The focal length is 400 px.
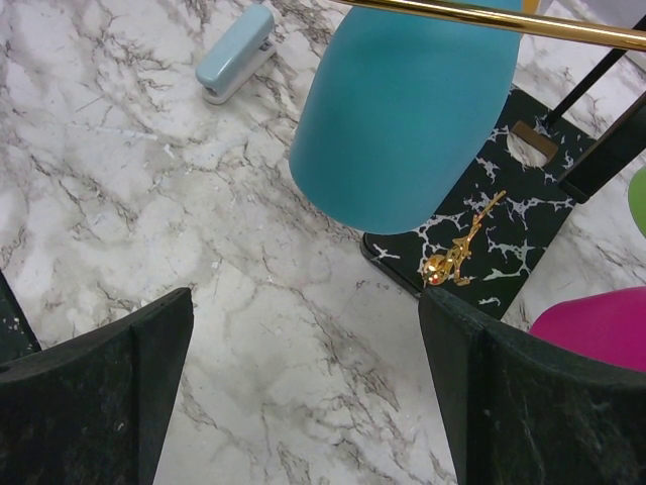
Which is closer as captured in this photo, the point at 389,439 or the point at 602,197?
the point at 389,439

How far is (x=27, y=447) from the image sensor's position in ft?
0.209

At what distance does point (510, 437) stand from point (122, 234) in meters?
0.360

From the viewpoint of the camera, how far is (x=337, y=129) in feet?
0.515

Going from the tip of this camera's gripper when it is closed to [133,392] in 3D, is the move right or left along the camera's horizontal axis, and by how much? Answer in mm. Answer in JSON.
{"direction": "left", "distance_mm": 41}

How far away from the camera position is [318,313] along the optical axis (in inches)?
13.78

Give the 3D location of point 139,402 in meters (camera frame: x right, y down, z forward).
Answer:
(-0.048, 0.041, 0.102)

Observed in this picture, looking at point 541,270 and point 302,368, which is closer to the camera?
point 302,368

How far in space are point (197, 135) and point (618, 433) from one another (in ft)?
1.342

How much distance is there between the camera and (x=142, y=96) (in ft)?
1.351

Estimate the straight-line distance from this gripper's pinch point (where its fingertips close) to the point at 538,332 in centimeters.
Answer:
15.3

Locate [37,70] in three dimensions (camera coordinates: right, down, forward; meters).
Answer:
(-0.302, -0.183, 0.413)

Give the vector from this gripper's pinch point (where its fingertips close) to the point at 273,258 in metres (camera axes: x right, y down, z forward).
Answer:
(-0.041, -0.006, 0.215)

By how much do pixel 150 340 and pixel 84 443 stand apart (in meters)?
0.033

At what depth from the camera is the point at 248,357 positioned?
0.332 meters

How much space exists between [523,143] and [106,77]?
443 mm

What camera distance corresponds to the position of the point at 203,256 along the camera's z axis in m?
0.359

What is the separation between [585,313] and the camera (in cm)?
20.0

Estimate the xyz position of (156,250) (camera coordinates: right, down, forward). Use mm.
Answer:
(-152, 5, 357)

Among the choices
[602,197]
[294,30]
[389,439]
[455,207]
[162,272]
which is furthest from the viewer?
[294,30]

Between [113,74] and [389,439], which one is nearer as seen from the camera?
[389,439]

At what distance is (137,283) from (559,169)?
1.383ft

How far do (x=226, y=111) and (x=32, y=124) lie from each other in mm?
190

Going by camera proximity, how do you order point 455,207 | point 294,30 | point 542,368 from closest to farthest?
point 542,368
point 455,207
point 294,30

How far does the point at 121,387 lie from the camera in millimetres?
94

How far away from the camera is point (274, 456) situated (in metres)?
0.309

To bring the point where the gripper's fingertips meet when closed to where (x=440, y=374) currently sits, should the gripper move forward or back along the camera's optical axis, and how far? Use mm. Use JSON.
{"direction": "back", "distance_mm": 24}
